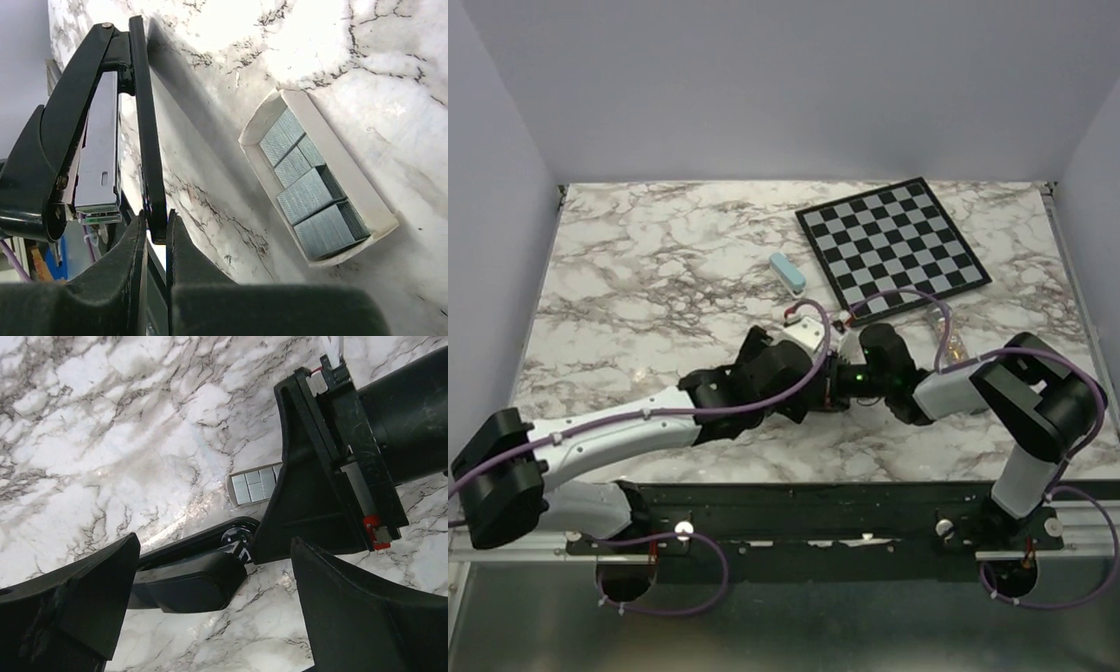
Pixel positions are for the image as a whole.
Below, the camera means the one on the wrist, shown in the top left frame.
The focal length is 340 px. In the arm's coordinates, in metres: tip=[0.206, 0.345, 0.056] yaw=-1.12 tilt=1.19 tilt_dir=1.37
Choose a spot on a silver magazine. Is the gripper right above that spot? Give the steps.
Silver magazine: pixel (97, 154)
Going straight down, the gripper lands at: (240, 206)
Gap right in the picture ≈ -0.034 m
Gap up in the picture ≈ 0.025 m
Picture right, in the arm's axes = (cos(yaw), sin(yaw)) = (cos(-1.12), sin(-1.12)) = (0.436, -0.900)
Picture up, in the arm's axes = (-sin(yaw), cos(yaw)) = (0.900, 0.436)
Move = gap right × picture right + gap up × picture up = -0.034 × (0.436, -0.900) + 0.025 × (0.900, 0.436) = (0.008, 0.042) m
New position = tip + move = (0.206, 0.345) + (0.008, 0.042) = (0.214, 0.387) m
Length of the move = √(0.008² + 0.042²) = 0.043 m
Lined up (within 0.02 m)? 0.043 ≥ 0.02, so no
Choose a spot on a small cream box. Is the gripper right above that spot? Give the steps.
Small cream box: pixel (380, 219)
Going straight down, the gripper lands at: (240, 206)
Gap right in the picture ≈ 0.073 m
Gap up in the picture ≈ 0.020 m, after correcting for the viewing angle (in raw pixels, the point is below the landing spot)
Picture right, in the arm's axes = (cos(yaw), sin(yaw)) = (cos(-1.12), sin(-1.12)) = (0.436, -0.900)
Picture up, in the arm's axes = (-sin(yaw), cos(yaw)) = (0.900, 0.436)
Move = gap right × picture right + gap up × picture up = 0.073 × (0.436, -0.900) + 0.020 × (0.900, 0.436) = (0.050, -0.057) m
New position = tip + move = (0.206, 0.345) + (0.050, -0.057) = (0.256, 0.288) m
Length of the move = √(0.050² + (-0.057)²) = 0.076 m
Lined up (within 0.02 m)? 0.076 ≥ 0.02, so no
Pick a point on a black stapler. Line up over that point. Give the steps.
Black stapler: pixel (73, 133)
Going straight down, the gripper lands at: (240, 206)
Gap right in the picture ≈ -0.038 m
Gap up in the picture ≈ 0.036 m
Picture right, in the arm's axes = (cos(yaw), sin(yaw)) = (cos(-1.12), sin(-1.12)) = (0.436, -0.900)
Picture up, in the arm's axes = (-sin(yaw), cos(yaw)) = (0.900, 0.436)
Move = gap right × picture right + gap up × picture up = -0.038 × (0.436, -0.900) + 0.036 × (0.900, 0.436) = (0.016, 0.050) m
New position = tip + move = (0.206, 0.345) + (0.016, 0.050) = (0.222, 0.395) m
Length of the move = √(0.016² + 0.050²) = 0.052 m
Lined up before the move (within 0.02 m)? 0.052 ≥ 0.02, so no
